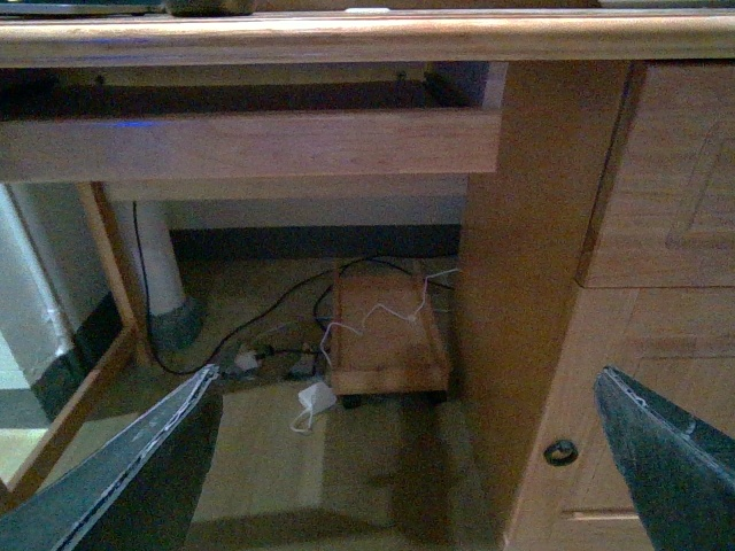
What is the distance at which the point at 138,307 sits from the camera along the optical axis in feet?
3.403

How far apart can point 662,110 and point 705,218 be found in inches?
4.46

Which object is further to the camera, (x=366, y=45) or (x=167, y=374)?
(x=167, y=374)

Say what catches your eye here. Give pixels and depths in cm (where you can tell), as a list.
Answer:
- low wooden trolley [385,333]
- round knob [562,452]: 55.5 cm

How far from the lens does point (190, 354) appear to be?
1087 millimetres

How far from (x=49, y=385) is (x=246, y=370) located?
39.9cm

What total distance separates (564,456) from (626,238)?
0.296m

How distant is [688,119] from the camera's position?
35.1 cm

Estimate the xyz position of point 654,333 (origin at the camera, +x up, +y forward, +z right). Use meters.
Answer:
(-0.054, 0.464, 0.293)

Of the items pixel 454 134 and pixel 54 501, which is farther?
pixel 454 134

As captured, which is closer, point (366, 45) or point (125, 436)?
point (125, 436)

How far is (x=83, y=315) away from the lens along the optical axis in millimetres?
1023

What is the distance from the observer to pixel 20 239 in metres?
0.857

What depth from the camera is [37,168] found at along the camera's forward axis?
0.362 meters

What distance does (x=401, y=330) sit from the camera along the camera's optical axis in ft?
3.499

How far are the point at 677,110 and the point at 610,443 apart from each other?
1.159ft

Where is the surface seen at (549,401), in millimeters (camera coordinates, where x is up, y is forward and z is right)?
(-137, 517, 206)

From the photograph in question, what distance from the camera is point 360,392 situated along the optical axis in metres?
0.958
